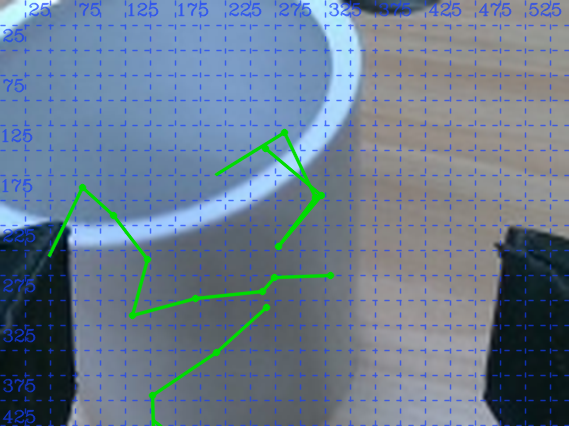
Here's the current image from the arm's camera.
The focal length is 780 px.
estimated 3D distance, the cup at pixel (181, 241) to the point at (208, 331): 0.03 m
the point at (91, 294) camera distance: 0.14 m
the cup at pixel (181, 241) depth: 0.13 m
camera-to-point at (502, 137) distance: 0.26 m
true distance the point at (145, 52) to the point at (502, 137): 0.13 m
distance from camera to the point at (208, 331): 0.15 m
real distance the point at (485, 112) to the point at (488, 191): 0.04 m
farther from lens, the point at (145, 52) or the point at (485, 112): the point at (485, 112)
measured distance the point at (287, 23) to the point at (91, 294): 0.07 m
